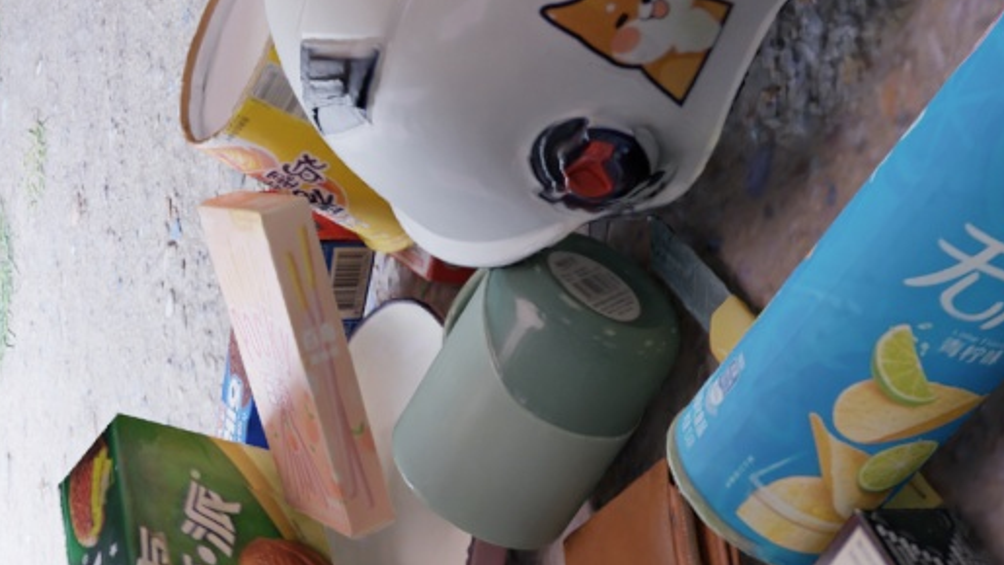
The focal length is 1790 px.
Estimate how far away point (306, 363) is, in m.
0.816
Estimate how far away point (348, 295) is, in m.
0.924
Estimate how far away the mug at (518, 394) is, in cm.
71.8
